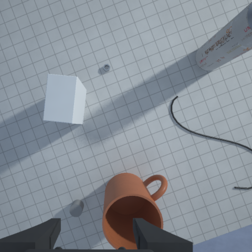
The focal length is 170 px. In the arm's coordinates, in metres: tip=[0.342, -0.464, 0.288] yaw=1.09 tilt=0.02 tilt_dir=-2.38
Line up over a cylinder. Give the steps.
Cylinder: at (76, 208)
Where the gripper would land: (105, 165)
Error right in the picture ≈ -0.055 m
Error up in the picture ≈ -0.078 m
Picture right, in the arm's axes = (cos(yaw), sin(yaw)) = (cos(1.09), sin(1.09)) = (0.462, 0.887)
Picture up, in the arm's axes = (-sin(yaw), cos(yaw)) = (-0.887, 0.462)
Move = error right × picture right + error up × picture up = -0.055 × (0.462, 0.887) + (-0.078) × (-0.887, 0.462) = (0.044, -0.085) m
Goal = tip + move = (0.342, -0.464) + (0.044, -0.085) = (0.386, -0.549) m
Length of the move = √(0.044² + (-0.085)²) = 0.096 m
Lined up before the move (within 0.02 m)? 0.096 ≥ 0.02, so no
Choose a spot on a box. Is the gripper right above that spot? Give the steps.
Box: at (64, 99)
Where the gripper would land: (105, 165)
Error right in the picture ≈ -0.057 m
Error up in the picture ≈ 0.122 m
Picture right, in the arm's axes = (cos(yaw), sin(yaw)) = (cos(1.09), sin(1.09)) = (0.462, 0.887)
Picture up, in the arm's axes = (-sin(yaw), cos(yaw)) = (-0.887, 0.462)
Move = error right × picture right + error up × picture up = -0.057 × (0.462, 0.887) + 0.122 × (-0.887, 0.462) = (-0.135, 0.006) m
Goal = tip + move = (0.342, -0.464) + (-0.135, 0.006) = (0.207, -0.458) m
Length of the move = √((-0.135)² + 0.006²) = 0.135 m
Lined up (within 0.02 m)? 0.135 ≥ 0.02, so no
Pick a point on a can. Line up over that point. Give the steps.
Can: at (239, 36)
Where the gripper would land: (105, 165)
Error right in the picture ≈ 0.185 m
Error up in the picture ≈ 0.203 m
Picture right, in the arm's axes = (cos(yaw), sin(yaw)) = (cos(1.09), sin(1.09)) = (0.462, 0.887)
Picture up, in the arm's axes = (-sin(yaw), cos(yaw)) = (-0.887, 0.462)
Move = error right × picture right + error up × picture up = 0.185 × (0.462, 0.887) + 0.203 × (-0.887, 0.462) = (-0.095, 0.258) m
Goal = tip + move = (0.342, -0.464) + (-0.095, 0.258) = (0.247, -0.206) m
Length of the move = √((-0.095)² + 0.258²) = 0.275 m
Lined up before the move (within 0.02 m)? 0.275 ≥ 0.02, so no
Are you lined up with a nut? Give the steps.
Nut: at (106, 70)
Where the gripper would land: (105, 165)
Error right in the picture ≈ 0.004 m
Error up in the picture ≈ 0.194 m
Picture right, in the arm's axes = (cos(yaw), sin(yaw)) = (cos(1.09), sin(1.09)) = (0.462, 0.887)
Picture up, in the arm's axes = (-sin(yaw), cos(yaw)) = (-0.887, 0.462)
Move = error right × picture right + error up × picture up = 0.004 × (0.462, 0.887) + 0.194 × (-0.887, 0.462) = (-0.170, 0.093) m
Goal = tip + move = (0.342, -0.464) + (-0.170, 0.093) = (0.172, -0.371) m
Length of the move = √((-0.170)² + 0.093²) = 0.194 m
Lined up (within 0.02 m)? 0.194 ≥ 0.02, so no
